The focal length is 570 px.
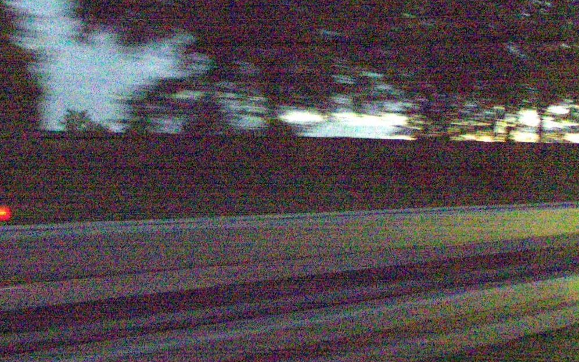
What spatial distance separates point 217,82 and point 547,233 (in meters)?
15.1

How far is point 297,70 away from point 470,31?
9.36 m

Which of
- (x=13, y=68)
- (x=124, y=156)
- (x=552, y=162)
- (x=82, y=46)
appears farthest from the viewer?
(x=552, y=162)

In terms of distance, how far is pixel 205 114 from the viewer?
60.9 feet

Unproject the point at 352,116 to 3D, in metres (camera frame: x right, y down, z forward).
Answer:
(2.57, -2.64, 24.81)

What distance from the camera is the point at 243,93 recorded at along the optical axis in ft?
63.3

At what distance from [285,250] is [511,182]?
28.4m

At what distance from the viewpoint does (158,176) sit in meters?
17.5

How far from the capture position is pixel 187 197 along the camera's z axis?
17.4 metres

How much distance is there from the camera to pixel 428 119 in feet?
84.4

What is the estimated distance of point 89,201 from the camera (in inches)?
619

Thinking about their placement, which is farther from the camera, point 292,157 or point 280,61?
point 292,157

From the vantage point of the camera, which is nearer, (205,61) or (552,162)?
(205,61)

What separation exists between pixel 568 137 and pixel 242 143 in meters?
22.6

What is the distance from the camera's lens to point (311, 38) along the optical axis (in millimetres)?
18291

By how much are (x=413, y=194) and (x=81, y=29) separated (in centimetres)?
1478

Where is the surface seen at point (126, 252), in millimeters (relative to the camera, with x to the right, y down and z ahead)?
(-3007, 1272, 10281)

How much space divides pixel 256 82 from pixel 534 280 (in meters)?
17.6

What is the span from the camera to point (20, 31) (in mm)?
14707

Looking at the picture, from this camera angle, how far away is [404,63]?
75.0ft

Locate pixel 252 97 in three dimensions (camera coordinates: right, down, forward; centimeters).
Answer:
(-138, -294, 2106)

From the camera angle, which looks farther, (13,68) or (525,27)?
(525,27)

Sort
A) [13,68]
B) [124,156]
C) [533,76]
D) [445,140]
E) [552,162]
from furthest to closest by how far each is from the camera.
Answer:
[552,162], [445,140], [533,76], [124,156], [13,68]
